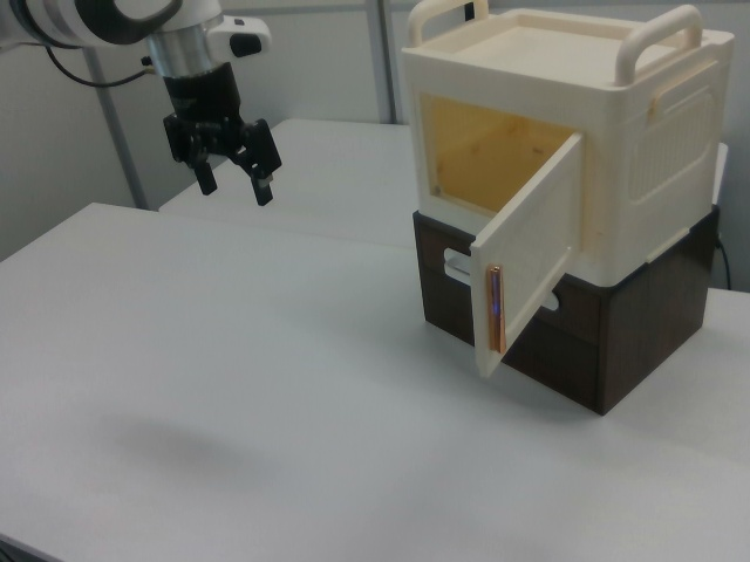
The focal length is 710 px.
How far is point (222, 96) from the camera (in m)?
0.78
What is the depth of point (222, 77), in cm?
77.5
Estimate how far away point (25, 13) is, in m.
0.67
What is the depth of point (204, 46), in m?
0.74
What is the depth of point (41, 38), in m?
0.69
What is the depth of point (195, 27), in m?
0.73
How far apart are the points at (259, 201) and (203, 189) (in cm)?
9.1
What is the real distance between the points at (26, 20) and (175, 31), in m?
0.14
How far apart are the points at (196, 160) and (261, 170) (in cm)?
10.6
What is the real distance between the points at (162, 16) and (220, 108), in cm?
12.6
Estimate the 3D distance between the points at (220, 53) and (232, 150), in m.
0.11
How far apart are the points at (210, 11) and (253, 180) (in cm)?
19.1
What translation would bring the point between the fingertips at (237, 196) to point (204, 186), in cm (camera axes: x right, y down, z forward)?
-4.3, -1.3, 0.9
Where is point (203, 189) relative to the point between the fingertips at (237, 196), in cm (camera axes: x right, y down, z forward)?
-4.5, -1.0, 1.0
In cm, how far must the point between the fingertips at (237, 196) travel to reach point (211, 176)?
4.8
